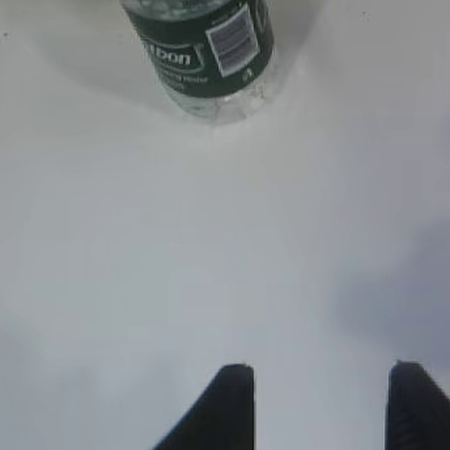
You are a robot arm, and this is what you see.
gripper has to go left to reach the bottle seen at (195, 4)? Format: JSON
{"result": true}
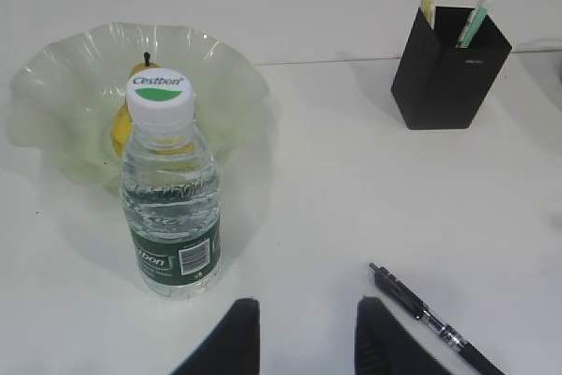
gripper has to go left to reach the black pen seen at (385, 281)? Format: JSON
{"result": false}
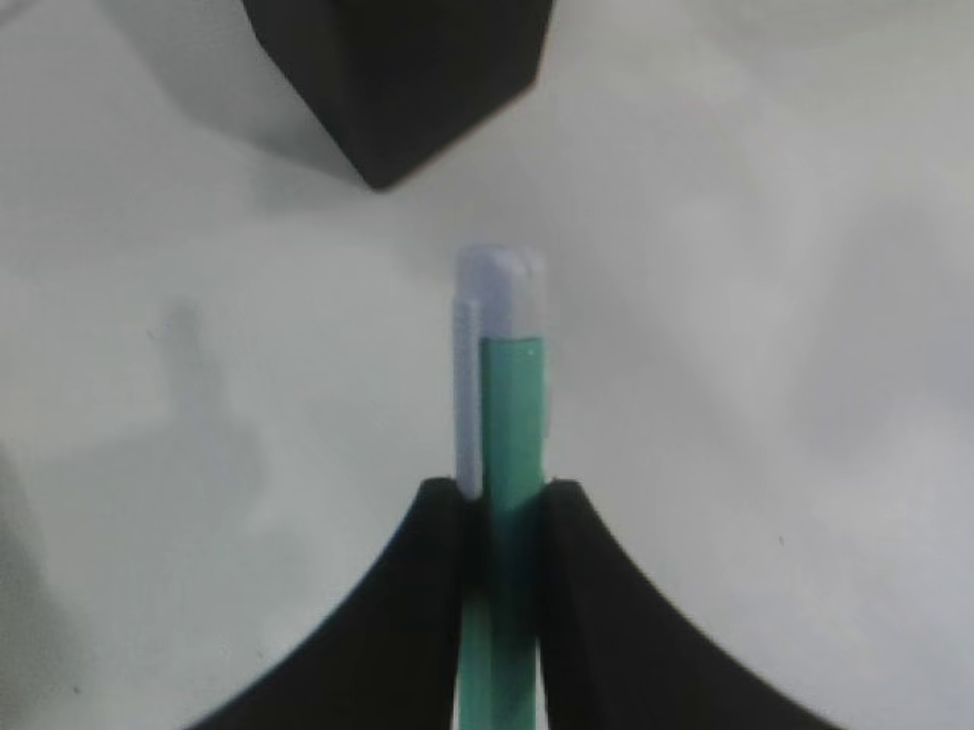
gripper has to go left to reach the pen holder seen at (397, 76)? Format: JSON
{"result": true}
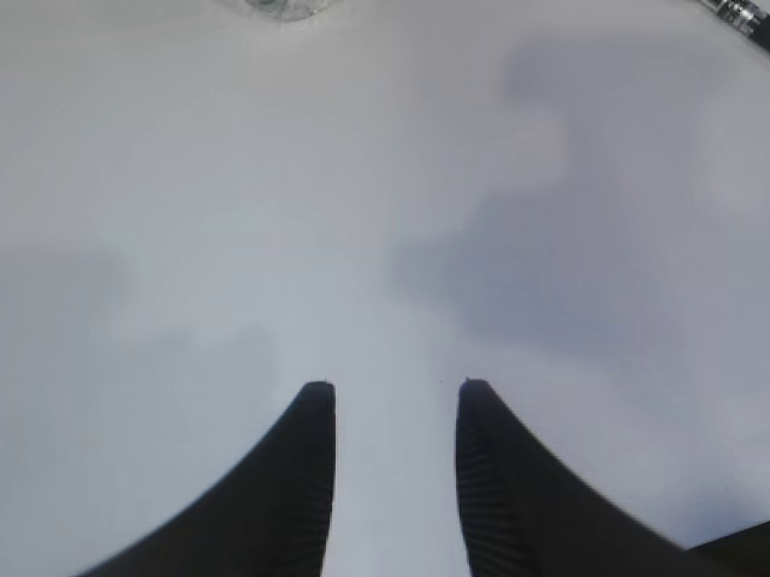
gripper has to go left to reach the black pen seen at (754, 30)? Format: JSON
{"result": false}
